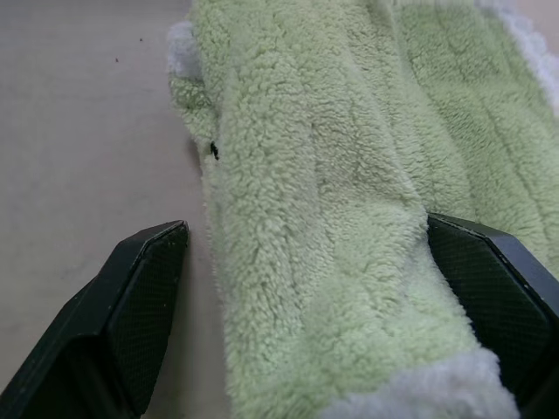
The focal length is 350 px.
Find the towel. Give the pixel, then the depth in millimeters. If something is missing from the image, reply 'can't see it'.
<331, 175>, 83 millimetres
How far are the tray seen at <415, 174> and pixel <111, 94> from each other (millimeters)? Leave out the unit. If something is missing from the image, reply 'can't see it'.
can't see it
